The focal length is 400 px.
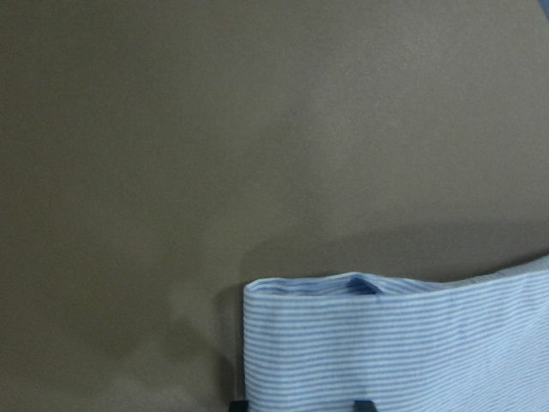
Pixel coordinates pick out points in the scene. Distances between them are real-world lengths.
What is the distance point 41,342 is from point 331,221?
0.109m

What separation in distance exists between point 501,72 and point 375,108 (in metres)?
0.073

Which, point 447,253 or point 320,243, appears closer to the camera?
point 320,243

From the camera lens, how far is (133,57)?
0.407ft

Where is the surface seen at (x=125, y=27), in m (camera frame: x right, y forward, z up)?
(-0.046, 0.122, 0.055)

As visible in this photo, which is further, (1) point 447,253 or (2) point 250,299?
(1) point 447,253

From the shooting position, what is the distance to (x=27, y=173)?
11.7 cm

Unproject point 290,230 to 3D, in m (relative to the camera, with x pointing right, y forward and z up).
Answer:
(0.006, 0.155, -0.009)

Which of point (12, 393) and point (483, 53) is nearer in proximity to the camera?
point (12, 393)

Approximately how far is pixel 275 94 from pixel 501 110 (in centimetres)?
11.8

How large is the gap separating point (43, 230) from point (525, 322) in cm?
21.1

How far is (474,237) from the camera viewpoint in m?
0.196

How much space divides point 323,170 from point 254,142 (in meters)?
0.031

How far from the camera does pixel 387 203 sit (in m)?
0.172

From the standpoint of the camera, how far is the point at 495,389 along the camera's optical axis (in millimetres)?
199

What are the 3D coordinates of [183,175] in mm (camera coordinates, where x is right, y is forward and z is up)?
(-31, 135, 11)

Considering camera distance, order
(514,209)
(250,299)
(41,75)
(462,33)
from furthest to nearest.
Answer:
(514,209) → (462,33) → (250,299) → (41,75)

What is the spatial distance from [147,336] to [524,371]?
191 mm

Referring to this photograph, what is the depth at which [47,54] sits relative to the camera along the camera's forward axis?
0.377ft

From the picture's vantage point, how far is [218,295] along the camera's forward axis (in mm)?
147

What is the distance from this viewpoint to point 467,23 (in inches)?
6.85

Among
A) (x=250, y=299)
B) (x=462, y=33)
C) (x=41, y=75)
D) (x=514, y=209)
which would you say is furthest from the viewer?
(x=514, y=209)

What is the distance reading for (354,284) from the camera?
0.166 m
